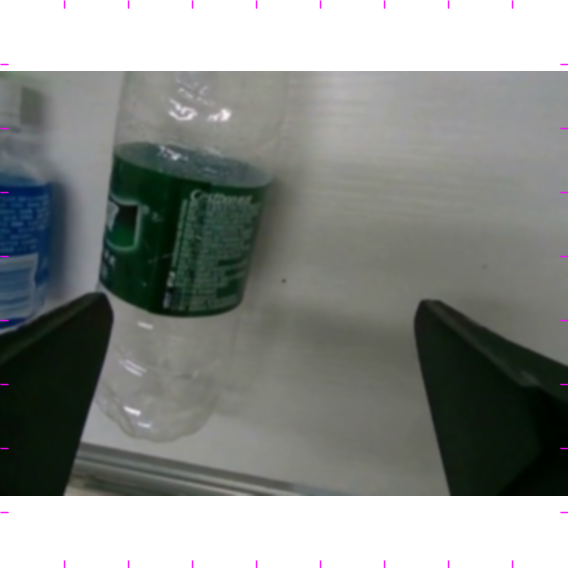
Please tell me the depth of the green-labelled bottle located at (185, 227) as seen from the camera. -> about 0.187 metres
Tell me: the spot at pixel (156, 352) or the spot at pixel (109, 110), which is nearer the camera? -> the spot at pixel (156, 352)
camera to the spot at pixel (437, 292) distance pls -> about 0.235 metres
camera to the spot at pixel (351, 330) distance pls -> about 0.252 metres
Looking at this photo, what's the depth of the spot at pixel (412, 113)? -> about 0.212 metres
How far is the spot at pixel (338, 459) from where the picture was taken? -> about 0.279 metres
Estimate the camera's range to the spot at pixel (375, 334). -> about 0.250 metres
